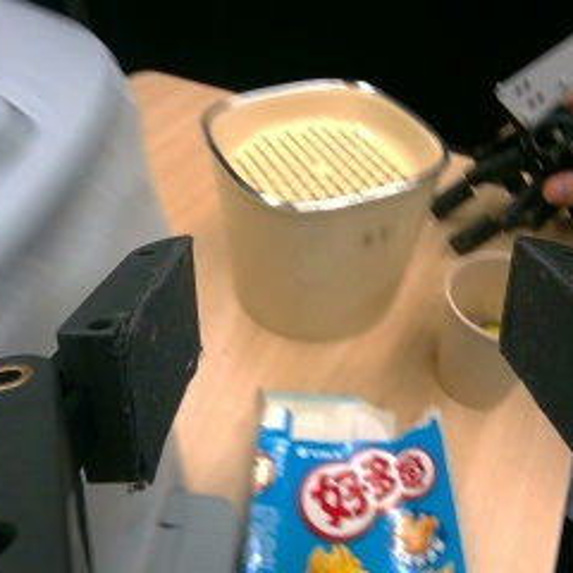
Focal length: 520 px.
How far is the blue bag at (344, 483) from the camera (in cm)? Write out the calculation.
Real span ≈ 10.3 cm
Edges: (256, 483), (450, 483)
Span in pixels = 450 - 256 = 194 px
Depth = focal length · real span / span in pixels = 520 · 10.3 / 194 = 27.6 cm
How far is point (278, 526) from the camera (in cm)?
26.7
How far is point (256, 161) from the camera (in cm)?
35.8
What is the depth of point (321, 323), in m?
0.363
